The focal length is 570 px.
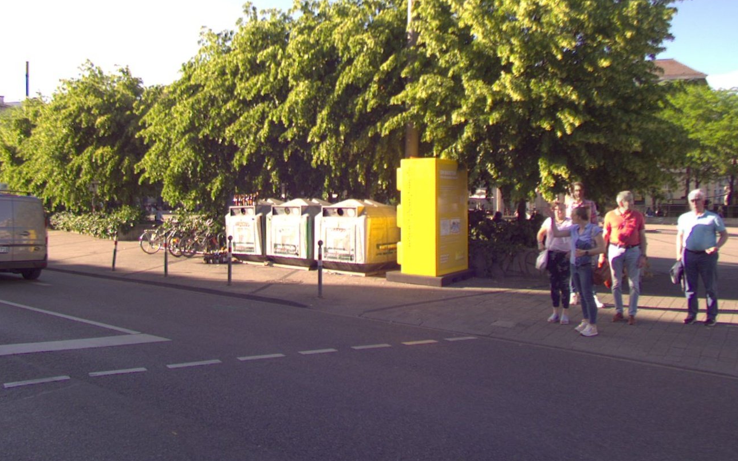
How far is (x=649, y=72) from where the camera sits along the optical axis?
12354 mm

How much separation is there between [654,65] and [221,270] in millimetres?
10345

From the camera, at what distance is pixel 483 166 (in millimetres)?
11752

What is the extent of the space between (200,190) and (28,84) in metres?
26.2

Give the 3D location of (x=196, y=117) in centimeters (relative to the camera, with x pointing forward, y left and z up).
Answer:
(1642, 516, 328)

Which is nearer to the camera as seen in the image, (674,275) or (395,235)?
(674,275)

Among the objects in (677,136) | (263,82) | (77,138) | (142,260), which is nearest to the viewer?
(677,136)

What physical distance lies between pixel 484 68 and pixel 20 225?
9.61 m

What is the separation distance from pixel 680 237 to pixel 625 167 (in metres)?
2.90

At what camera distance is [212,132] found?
52.4ft

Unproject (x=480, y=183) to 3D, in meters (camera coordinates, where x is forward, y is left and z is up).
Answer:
(14.41, -2.66, 1.13)

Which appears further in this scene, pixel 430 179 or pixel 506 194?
pixel 506 194

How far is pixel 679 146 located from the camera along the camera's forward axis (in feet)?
37.8

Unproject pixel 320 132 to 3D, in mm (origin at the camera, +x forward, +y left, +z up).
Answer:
(12937, 1122, 2162)

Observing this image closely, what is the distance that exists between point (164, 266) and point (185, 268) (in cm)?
94

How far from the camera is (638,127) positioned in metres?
10.9

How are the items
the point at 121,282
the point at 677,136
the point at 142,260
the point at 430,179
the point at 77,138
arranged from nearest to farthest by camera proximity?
the point at 430,179, the point at 121,282, the point at 677,136, the point at 142,260, the point at 77,138

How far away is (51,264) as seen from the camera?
10694 millimetres

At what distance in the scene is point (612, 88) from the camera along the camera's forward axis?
11447 mm

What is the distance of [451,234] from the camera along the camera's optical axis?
11.8 metres

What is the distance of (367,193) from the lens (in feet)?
46.2

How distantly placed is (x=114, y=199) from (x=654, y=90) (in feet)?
67.7

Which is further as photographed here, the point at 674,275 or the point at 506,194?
the point at 506,194
